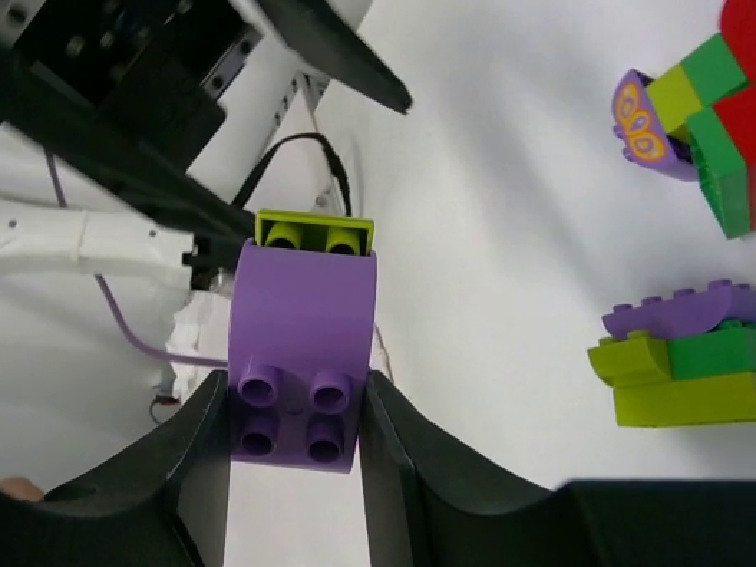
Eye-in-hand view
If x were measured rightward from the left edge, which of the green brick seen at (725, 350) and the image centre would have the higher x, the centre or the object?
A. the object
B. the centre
A.

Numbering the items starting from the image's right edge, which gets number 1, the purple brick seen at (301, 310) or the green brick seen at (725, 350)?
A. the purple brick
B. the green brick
B.

